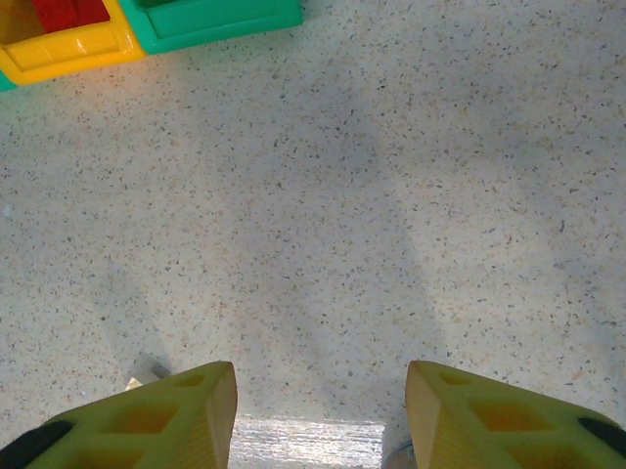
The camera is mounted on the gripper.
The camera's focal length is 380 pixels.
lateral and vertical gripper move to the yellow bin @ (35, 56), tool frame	Left 8.5 in, up 2.7 in
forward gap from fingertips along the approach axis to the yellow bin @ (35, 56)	9.9 in
